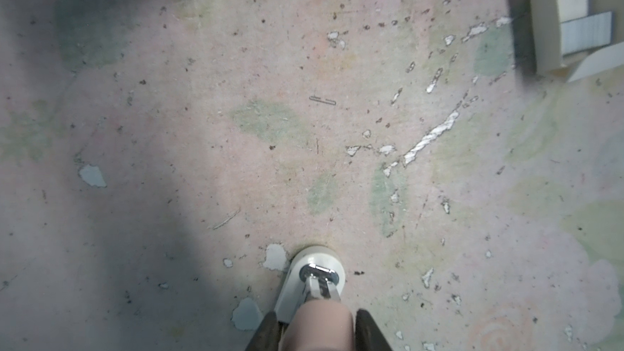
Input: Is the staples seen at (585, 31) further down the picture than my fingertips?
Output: no
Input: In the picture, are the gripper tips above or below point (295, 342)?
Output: above
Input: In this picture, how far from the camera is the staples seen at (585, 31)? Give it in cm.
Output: 10.3
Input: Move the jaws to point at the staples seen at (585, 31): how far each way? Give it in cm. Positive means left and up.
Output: (-11.7, +9.5)
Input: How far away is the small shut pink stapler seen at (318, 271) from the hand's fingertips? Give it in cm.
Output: 2.8
